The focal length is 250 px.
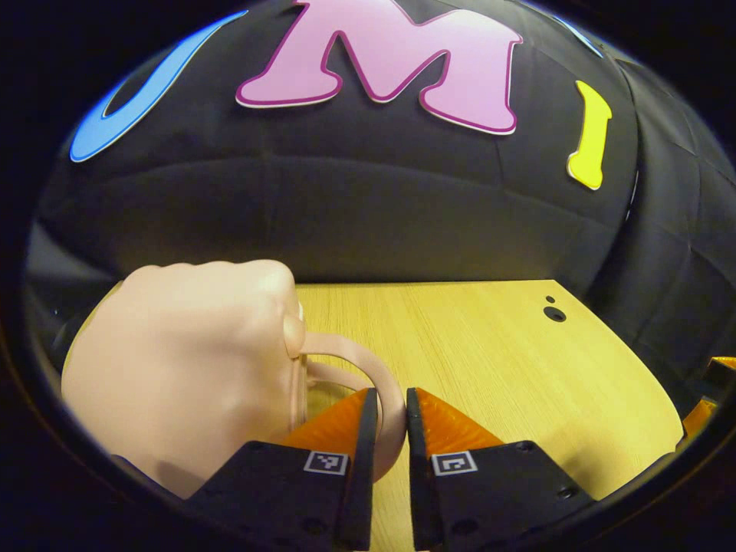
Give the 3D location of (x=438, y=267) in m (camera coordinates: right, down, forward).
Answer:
(0.133, -0.019, 0.455)

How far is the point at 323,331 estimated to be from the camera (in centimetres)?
35.4

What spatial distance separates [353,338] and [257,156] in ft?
0.99

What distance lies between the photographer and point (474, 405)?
23.8cm

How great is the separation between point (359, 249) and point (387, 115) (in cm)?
23.5

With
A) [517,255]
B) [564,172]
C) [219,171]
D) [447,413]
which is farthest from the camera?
[517,255]

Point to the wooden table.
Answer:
(501, 352)

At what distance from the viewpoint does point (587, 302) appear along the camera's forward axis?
59.4cm

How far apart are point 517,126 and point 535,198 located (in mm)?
158

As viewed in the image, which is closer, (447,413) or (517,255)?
(447,413)

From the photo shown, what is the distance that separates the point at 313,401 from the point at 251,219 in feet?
0.91

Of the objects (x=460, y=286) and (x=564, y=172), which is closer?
(x=564, y=172)

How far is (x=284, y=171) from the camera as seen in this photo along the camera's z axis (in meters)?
0.27

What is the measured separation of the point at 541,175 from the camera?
307 mm

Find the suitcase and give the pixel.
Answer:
(185,367)

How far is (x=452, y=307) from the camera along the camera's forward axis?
1.383 ft

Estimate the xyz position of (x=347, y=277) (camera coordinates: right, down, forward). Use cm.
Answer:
(-3.7, 0.4, 45.3)

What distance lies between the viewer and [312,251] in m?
0.39

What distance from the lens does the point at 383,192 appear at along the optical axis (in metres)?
0.31
